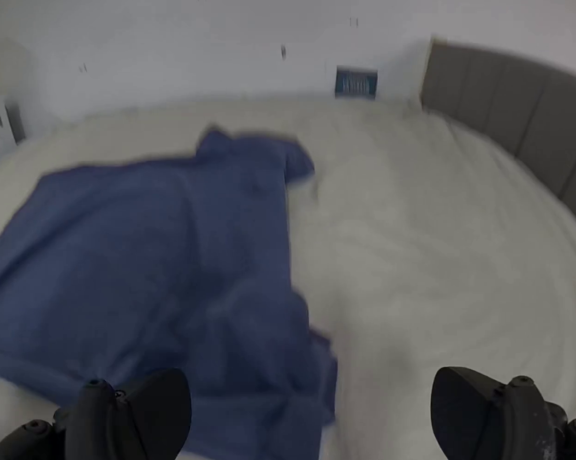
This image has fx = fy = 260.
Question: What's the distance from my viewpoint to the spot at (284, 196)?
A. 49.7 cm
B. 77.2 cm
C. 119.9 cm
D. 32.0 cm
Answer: D

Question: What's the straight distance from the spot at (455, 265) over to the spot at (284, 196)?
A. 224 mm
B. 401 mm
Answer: A

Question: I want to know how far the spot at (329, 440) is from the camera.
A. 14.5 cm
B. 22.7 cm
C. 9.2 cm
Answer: A

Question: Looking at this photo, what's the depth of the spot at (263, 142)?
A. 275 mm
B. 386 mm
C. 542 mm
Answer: B

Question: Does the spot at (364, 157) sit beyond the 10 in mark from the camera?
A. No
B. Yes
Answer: B

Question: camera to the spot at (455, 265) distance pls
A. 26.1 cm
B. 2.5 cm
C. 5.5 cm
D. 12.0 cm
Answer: A

